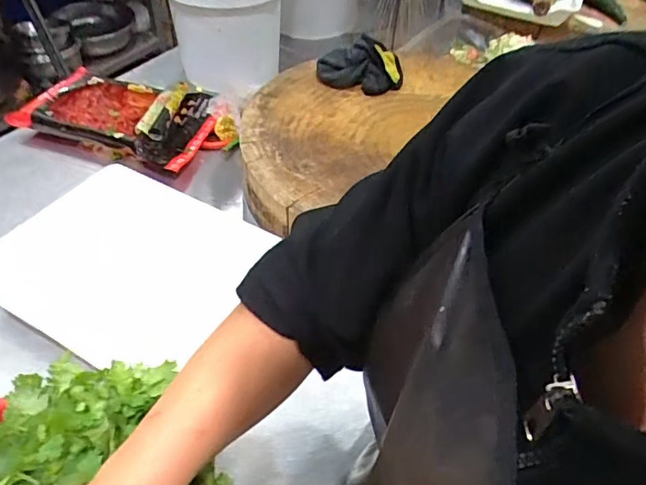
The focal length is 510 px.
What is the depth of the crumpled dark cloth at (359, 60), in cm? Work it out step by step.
Opposite edges: (316, 68), (401, 68)
Actual size: about 12.6 cm
Size in pixels = 401 - 316 = 85 px
Distance from the camera = focal length * actual size / size in pixels = 510 * 12.6 / 85 = 75.6 cm
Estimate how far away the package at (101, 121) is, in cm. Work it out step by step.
Opposite edges: (41, 93), (224, 145)
Actual size: about 31.2 cm
Size in pixels = sqrt((224 - 41)^2 + (145 - 93)^2) = 190 px
Distance from the camera = focal length * actual size / size in pixels = 510 * 31.2 / 190 = 83.7 cm
